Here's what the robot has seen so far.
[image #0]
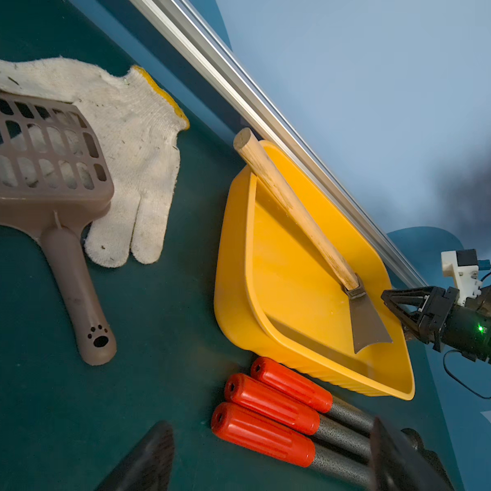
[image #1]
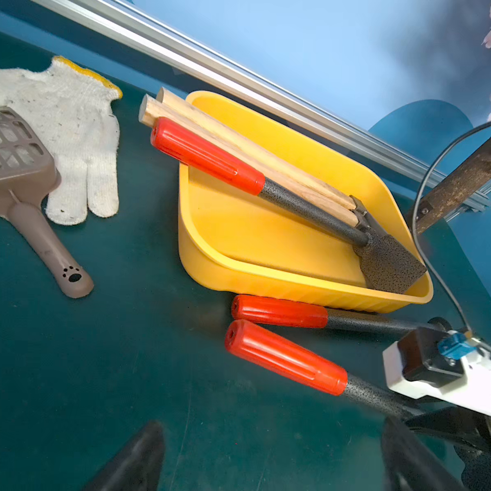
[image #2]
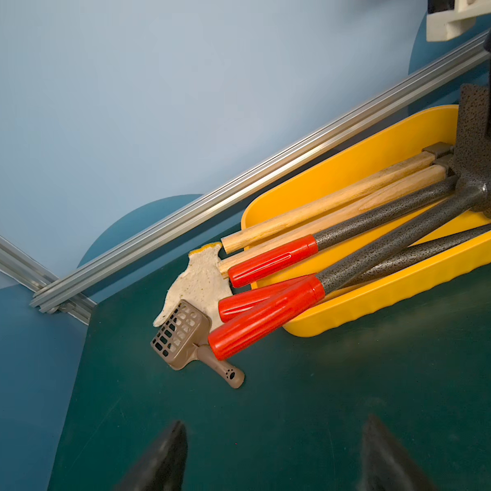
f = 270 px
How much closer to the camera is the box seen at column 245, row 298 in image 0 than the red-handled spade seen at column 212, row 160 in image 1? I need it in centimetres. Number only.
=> 3.3
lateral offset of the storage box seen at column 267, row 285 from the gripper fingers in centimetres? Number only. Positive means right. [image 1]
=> -0.4
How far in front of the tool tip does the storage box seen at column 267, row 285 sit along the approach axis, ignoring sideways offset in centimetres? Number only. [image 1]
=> 16.8
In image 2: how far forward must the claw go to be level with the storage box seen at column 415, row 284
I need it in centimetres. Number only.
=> 18.4
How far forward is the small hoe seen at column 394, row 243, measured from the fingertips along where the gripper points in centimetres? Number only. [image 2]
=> 19.2
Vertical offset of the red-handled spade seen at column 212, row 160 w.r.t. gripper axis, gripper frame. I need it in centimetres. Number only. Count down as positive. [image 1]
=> -5.6
